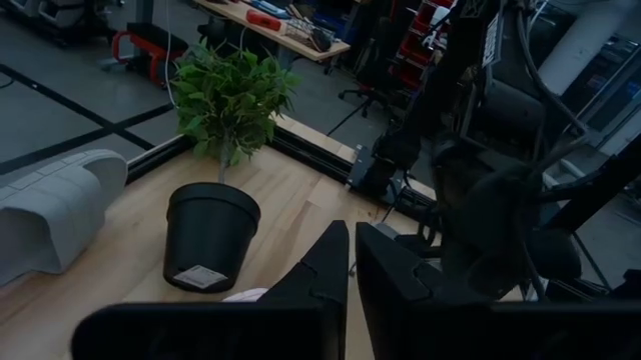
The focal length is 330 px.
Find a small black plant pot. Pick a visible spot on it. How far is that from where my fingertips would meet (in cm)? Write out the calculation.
Where the fingertips would meet: at (352, 239), depth ≈ 11.0 cm
Small black plant pot: at (212, 211), depth ≈ 38.0 cm
Forward = object depth − fingertip depth = 38.0 − 11.0 = 27.0 cm
Right of the fingertips ≈ -13.9 cm
Down from the fingertips ≈ 1.5 cm
Distance = √(forward² + right² + down²) = √(27.0² + (-13.9)² + 1.5²) = 30.4 cm
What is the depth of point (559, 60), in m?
4.37
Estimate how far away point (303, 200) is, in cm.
63.1
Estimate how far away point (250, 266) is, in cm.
46.6
